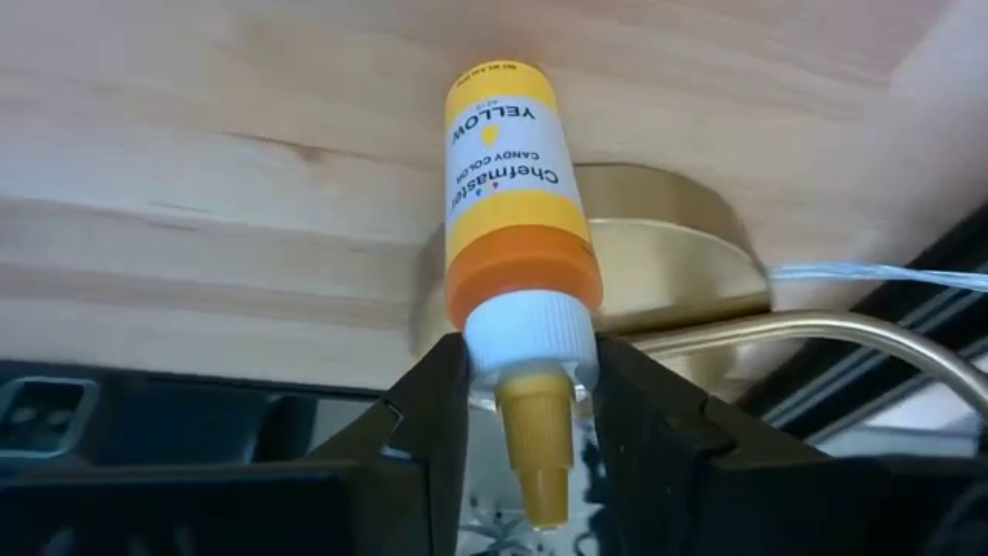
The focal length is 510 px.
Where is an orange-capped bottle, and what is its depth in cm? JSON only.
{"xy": [522, 275], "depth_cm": 10.0}
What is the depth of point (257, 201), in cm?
19.8
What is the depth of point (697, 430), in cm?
6.6
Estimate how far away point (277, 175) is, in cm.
18.8
